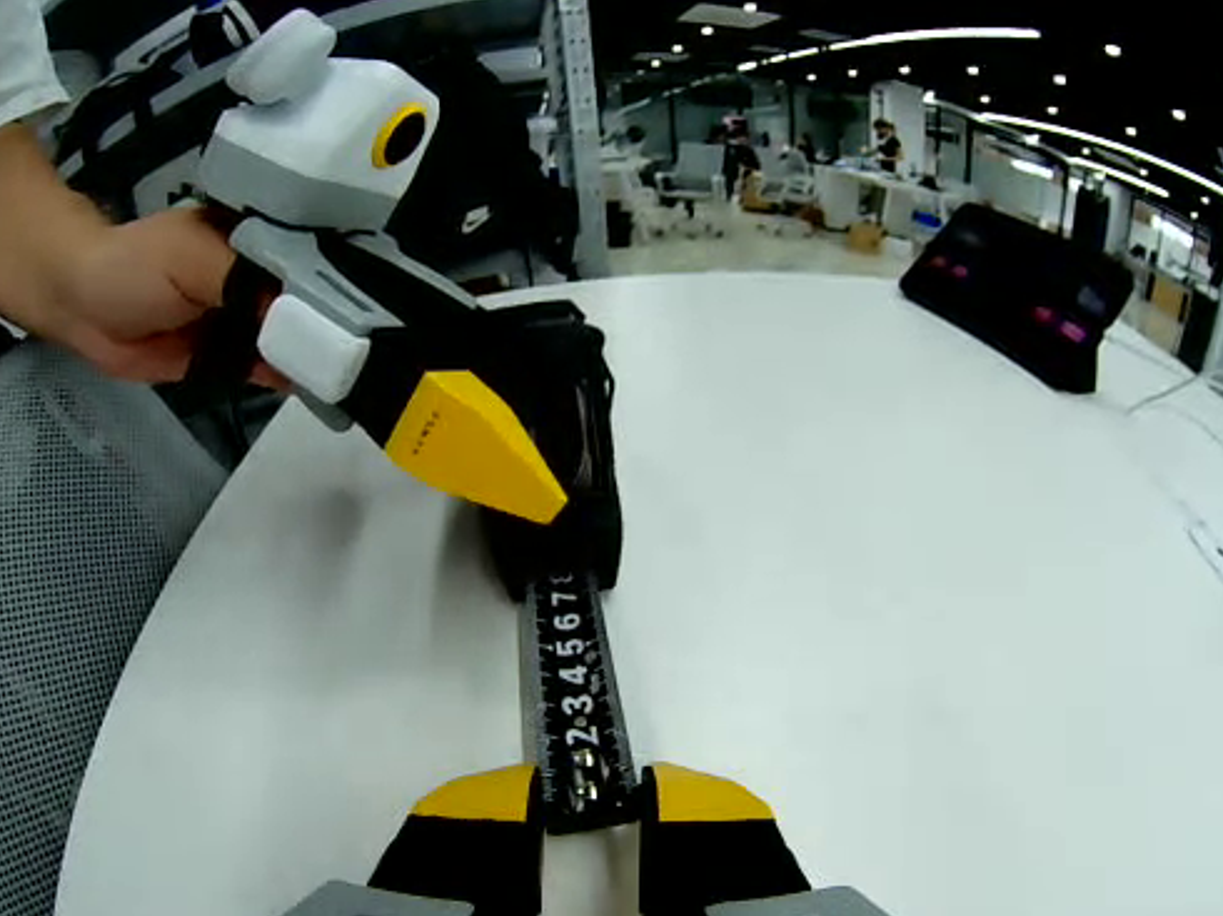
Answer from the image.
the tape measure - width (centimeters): 2.3
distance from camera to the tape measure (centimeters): 14.4
